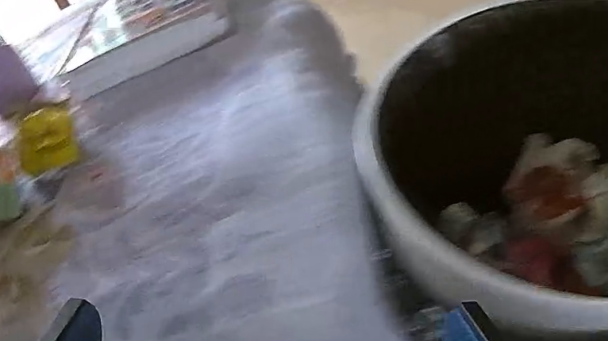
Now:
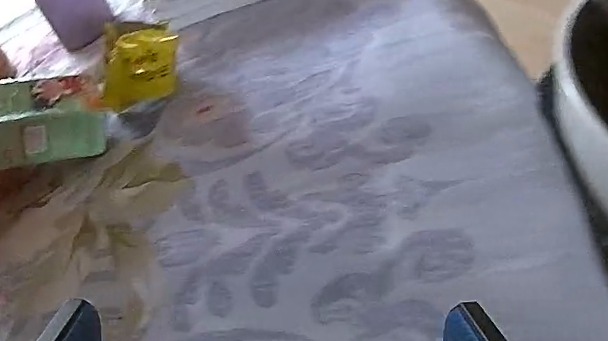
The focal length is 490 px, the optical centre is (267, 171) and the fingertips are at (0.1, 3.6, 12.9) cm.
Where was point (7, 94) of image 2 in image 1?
out of view
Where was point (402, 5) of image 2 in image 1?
[263, 69]
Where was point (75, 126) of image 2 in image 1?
out of view
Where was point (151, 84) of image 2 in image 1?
[55, 155]
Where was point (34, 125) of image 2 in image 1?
out of view
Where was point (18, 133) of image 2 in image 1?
out of view
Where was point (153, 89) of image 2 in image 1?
[58, 159]
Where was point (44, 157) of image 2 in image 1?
out of view
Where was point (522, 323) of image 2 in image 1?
out of view
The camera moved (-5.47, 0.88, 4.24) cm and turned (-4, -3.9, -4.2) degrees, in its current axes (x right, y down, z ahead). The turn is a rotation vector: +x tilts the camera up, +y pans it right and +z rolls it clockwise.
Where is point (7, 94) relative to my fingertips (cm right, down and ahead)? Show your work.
Match in image 1: out of view, so can't triangulate
Depth by eye ≈ 25.9 cm
Right of the camera ≈ -15.4 cm
Down from the camera ≈ -4.5 cm
Offset = (right, down, depth) - fingertips = (-15.4, -4.5, 25.9) - (0.1, 3.6, 12.9) = (-15.5, -8.1, 13.0) cm
Between the fingers? no
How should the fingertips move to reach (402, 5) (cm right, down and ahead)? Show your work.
Match in image 1: (263, 69)
Lens distortion: too large to triangulate
Depth by eye ≈ 27.1 cm
Right of the camera ≈ 8.0 cm
Down from the camera ≈ -9.8 cm
Offset = (right, down, depth) - fingertips = (8.0, -9.8, 27.1) - (0.1, 3.6, 12.9) = (7.9, -13.4, 14.2) cm
Between the fingers? no
